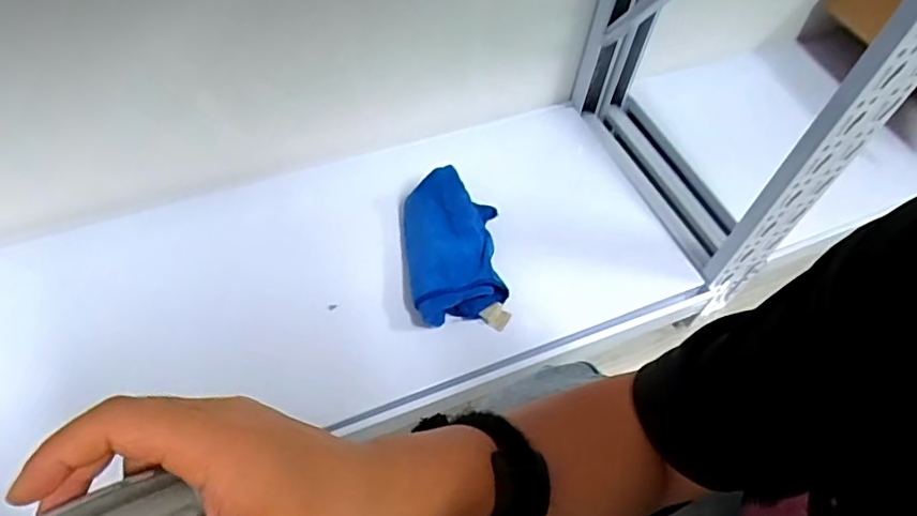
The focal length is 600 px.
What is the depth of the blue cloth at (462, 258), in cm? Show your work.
Endpoints: (444, 166), (467, 320)
True size ≈ 20.5 cm
Size in pixels = √((467 - 444)² + (320 - 166)²) = 156 px
Distance from the camera = focal length · true size / size in pixels = 600 · 20.5 / 156 = 78.8 cm
